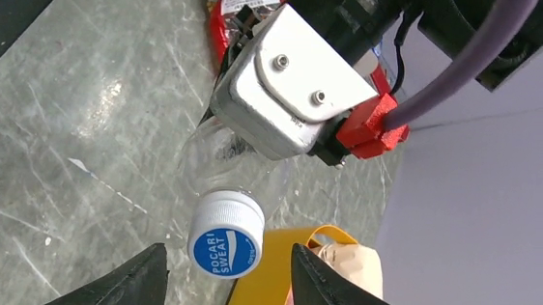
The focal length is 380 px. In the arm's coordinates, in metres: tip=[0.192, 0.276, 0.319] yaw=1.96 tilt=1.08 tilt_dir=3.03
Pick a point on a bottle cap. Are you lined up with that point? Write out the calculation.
Bottle cap: at (226, 235)
Spot straight below the gripper: (227, 253)
Offset right in the image: about -0.004 m
Offset up in the image: about 0.007 m
Image right, in the arm's axes = (cos(yaw), sin(yaw)) = (cos(1.96), sin(1.96)) = (-0.379, 0.925)
Image up, in the arm's axes = (-sin(yaw), cos(yaw)) = (-0.925, -0.379)
Move = offset right * image right + offset up * image up = -0.004 * (-0.379, 0.925) + 0.007 * (-0.925, -0.379) = (-0.005, -0.006) m
New position = tip + move = (0.192, 0.276) + (-0.005, -0.006) = (0.187, 0.270) m
Distance to move = sqrt((-0.005)^2 + (-0.006)^2) = 0.008 m
Lined up (within 0.02 m)? 0.008 < 0.02, so yes
